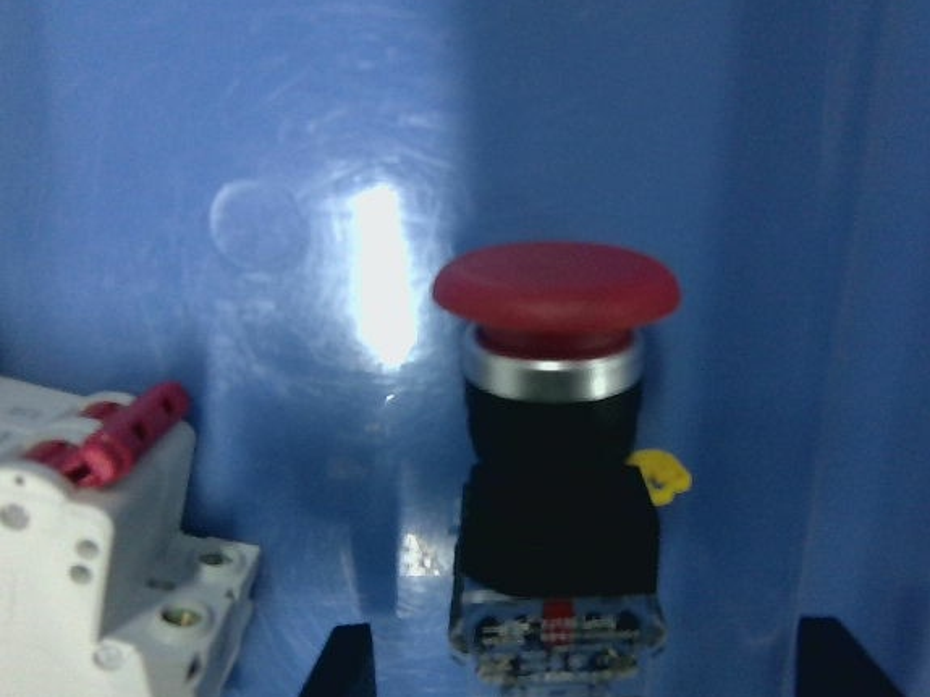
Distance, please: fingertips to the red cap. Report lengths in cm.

Around 8.6 centimeters.

